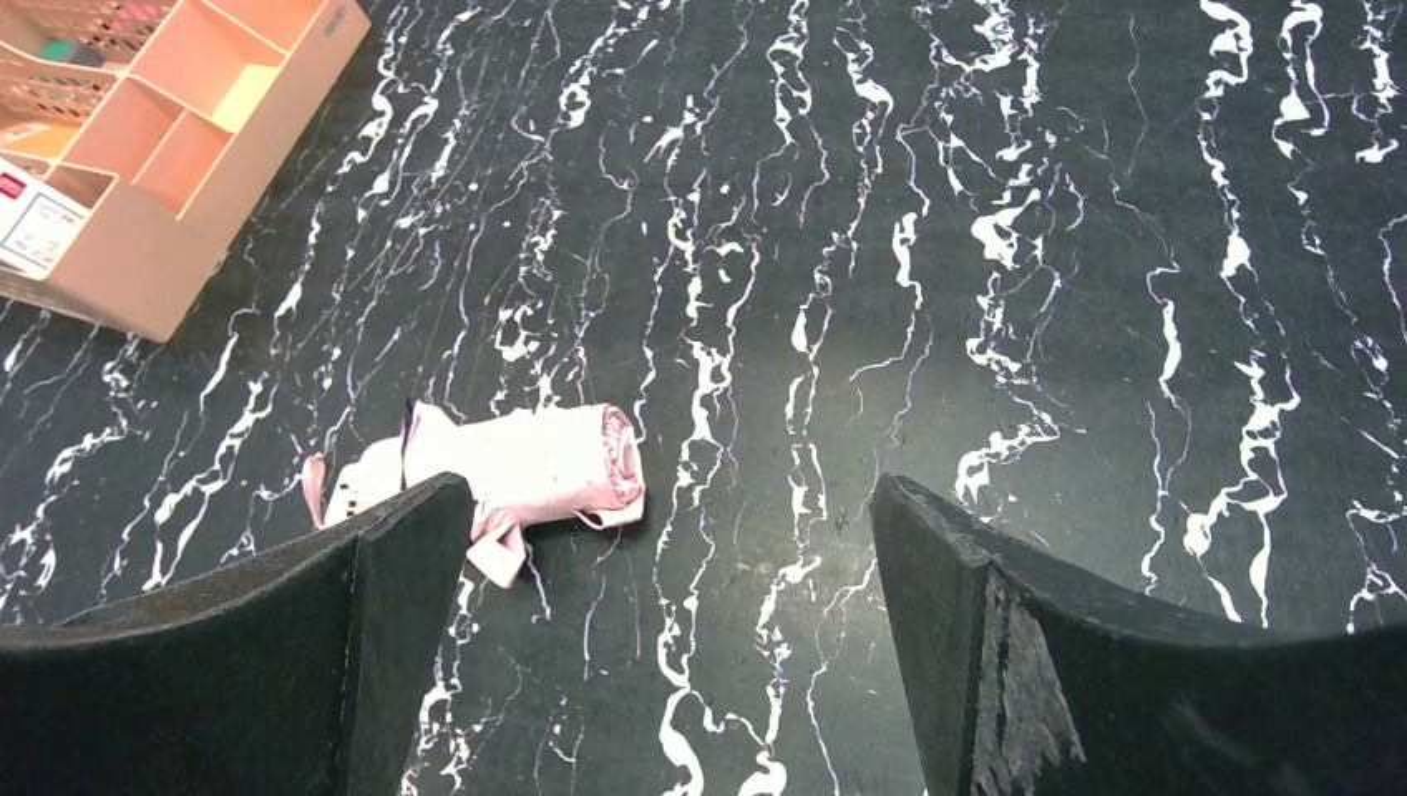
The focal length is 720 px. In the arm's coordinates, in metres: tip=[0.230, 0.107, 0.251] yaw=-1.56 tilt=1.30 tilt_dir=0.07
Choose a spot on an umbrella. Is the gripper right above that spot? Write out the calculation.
Umbrella: at (531, 465)
Spot straight below the gripper: (790, 626)
Gap right in the picture ≈ -0.122 m
Gap up in the picture ≈ 0.077 m
Picture right, in the arm's axes = (cos(yaw), sin(yaw)) = (cos(-1.56), sin(-1.56)) = (0.011, -1.000)
Picture up, in the arm's axes = (-sin(yaw), cos(yaw)) = (1.000, 0.011)
Move = gap right × picture right + gap up × picture up = -0.122 × (0.011, -1.000) + 0.077 × (1.000, 0.011) = (0.076, 0.123) m
Goal = tip + move = (0.230, 0.107) + (0.076, 0.123) = (0.306, 0.230) m
Distance to move = √(0.076² + 0.123²) = 0.145 m
Lined up (within 0.02 m)? 0.145 ≥ 0.02, so no
